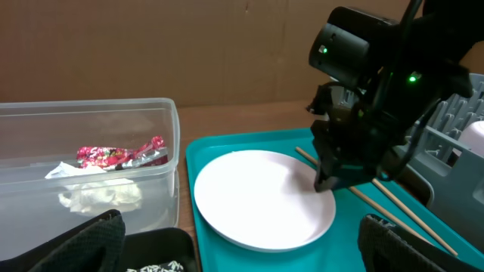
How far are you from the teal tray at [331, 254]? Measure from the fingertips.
It measures 0.228 metres.
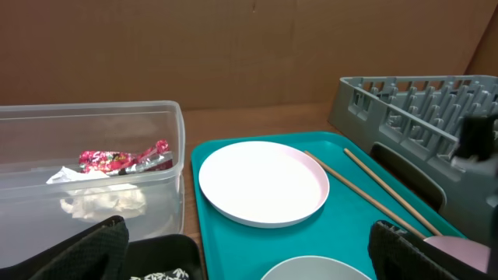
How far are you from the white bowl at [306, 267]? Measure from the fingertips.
It measures 0.160 metres.
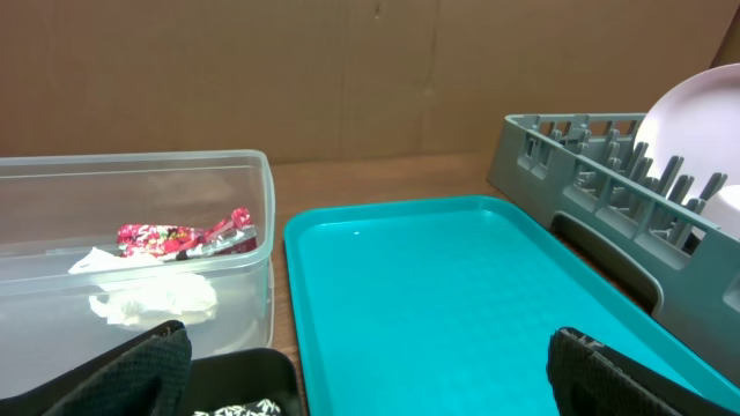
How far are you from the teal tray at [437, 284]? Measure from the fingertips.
It measures 0.287 metres.
